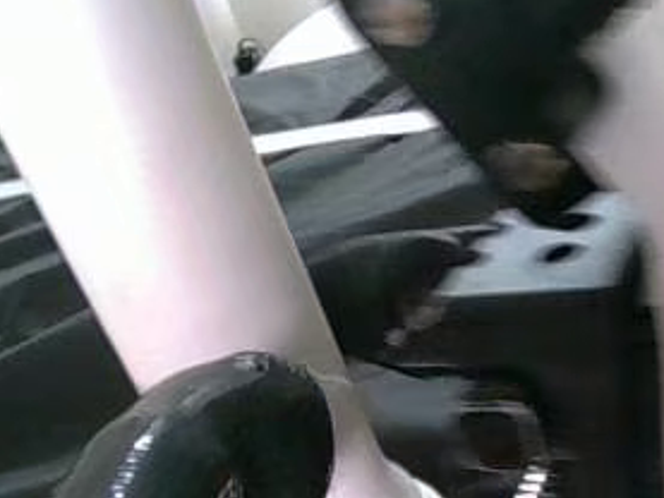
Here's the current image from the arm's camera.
Question: From the surface at (308, 350), how far is the surface at (542, 312)?
Answer: Approx. 35 mm.

Question: the surface at (310, 458) vs the surface at (308, 350), which is further away
Answer: The surface at (308, 350).

Question: From this vantage point, how far off is the surface at (542, 312)?
Answer: Approx. 119 mm.

Question: does the camera sit more than 200 mm from the surface at (99, 140)
True or false?
Answer: False.

Question: Checking: how far is the surface at (80, 65) from my camera right now?
Answer: Approx. 118 mm.

